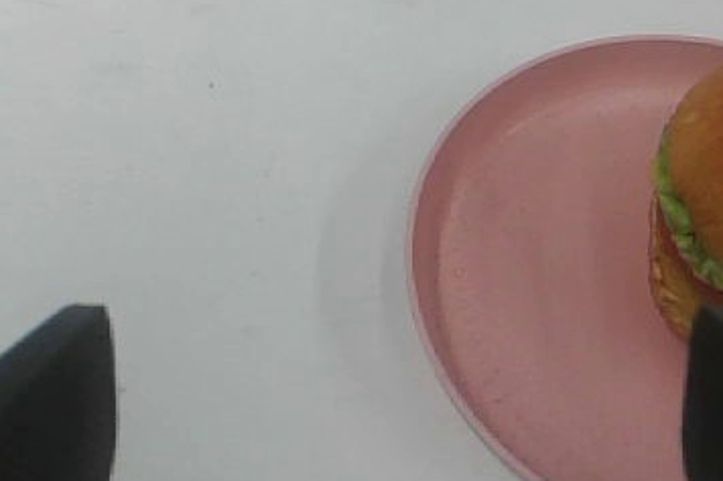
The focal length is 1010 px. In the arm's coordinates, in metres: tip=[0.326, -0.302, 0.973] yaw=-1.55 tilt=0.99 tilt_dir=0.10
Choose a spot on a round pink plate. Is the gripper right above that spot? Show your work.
Round pink plate: at (535, 270)
Where the gripper would land: below the image
Offset right in the image ≈ 0.030 m
Offset up in the image ≈ 0.134 m
Image right, in the arm's axes = (cos(yaw), sin(yaw)) = (cos(-1.55), sin(-1.55)) = (0.021, -1.000)
Image up, in the arm's axes = (-sin(yaw), cos(yaw)) = (1.000, 0.021)
Move = offset right * image right + offset up * image up = 0.030 * (0.021, -1.000) + 0.134 * (1.000, 0.021) = (0.135, -0.027) m
Target = tip + move = (0.326, -0.302) + (0.135, -0.027) = (0.461, -0.329) m
Distance to move = sqrt(0.135^2 + (-0.027)^2) = 0.138 m
Lined up (within 0.02 m)? 0.138 >= 0.02, so no
